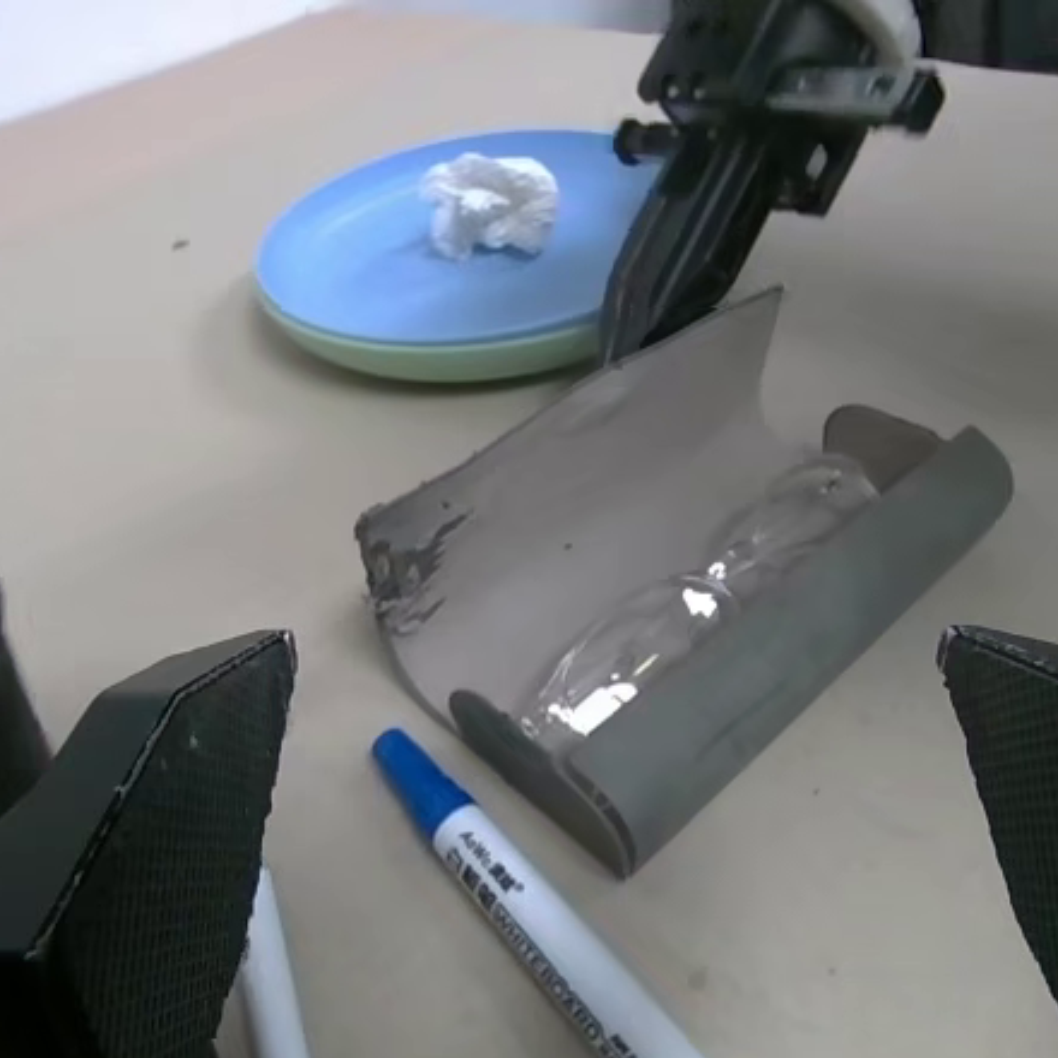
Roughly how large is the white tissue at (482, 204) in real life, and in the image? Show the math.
Actual size ≈ 5.1 cm
Endpoints: (437, 208), (557, 200)
Apparent size = √((557 - 437)² + (208 - 200)²) = 120 px
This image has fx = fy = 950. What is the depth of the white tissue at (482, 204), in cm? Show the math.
Depth = focal length × actual size / apparent size = 950 × 5.1 / 120 = 40.4 cm
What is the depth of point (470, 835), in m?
0.203
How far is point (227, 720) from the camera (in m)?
0.084
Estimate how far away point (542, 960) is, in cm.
18.1
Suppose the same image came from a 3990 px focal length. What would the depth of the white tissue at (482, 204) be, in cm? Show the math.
Depth = focal length × actual size / apparent size = 3990 × 5.1 / 120 = 169.6 cm
